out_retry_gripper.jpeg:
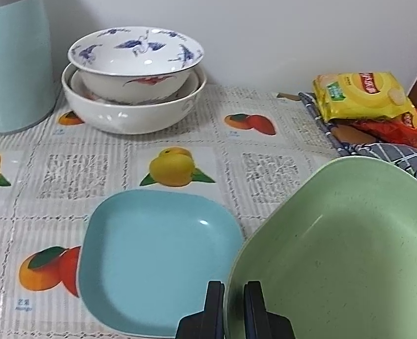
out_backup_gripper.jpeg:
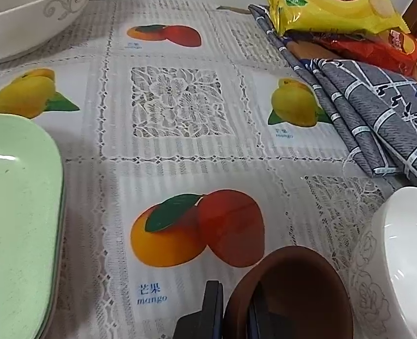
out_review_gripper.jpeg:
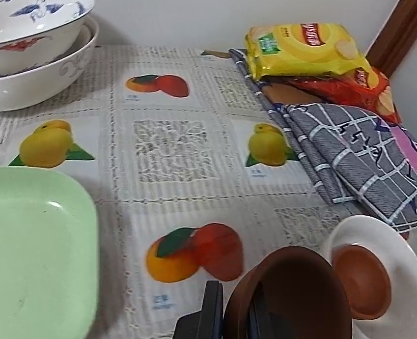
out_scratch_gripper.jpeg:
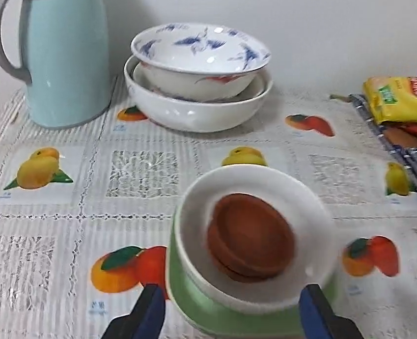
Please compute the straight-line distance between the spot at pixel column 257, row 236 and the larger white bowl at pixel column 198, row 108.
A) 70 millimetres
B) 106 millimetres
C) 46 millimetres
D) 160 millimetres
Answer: D)
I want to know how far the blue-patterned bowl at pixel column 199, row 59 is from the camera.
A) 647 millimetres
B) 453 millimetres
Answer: B)
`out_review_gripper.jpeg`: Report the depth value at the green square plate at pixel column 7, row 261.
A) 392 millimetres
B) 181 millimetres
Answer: B)
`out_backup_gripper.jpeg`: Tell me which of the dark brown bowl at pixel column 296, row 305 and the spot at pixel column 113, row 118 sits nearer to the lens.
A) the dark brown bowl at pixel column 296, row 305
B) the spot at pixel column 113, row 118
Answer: A)
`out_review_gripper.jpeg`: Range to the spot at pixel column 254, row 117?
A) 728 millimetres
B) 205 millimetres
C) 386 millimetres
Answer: C)
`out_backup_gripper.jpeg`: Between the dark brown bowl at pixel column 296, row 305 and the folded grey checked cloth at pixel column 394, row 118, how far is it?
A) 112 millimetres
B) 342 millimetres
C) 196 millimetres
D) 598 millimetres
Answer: C)
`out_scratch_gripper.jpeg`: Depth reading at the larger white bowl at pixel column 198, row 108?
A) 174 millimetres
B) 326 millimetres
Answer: B)
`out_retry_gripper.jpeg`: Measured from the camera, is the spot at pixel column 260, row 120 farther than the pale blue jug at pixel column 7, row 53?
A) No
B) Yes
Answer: B)
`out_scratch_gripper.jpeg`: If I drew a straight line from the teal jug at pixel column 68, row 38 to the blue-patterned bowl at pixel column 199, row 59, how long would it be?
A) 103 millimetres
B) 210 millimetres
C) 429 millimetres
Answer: B)
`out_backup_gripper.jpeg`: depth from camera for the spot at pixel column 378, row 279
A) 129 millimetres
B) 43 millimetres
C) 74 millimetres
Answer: A)
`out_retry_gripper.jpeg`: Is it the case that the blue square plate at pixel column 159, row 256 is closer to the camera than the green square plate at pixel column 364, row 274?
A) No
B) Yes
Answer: A)
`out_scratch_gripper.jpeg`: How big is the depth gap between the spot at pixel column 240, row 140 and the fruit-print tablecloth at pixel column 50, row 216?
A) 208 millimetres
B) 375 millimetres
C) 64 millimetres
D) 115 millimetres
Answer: D)
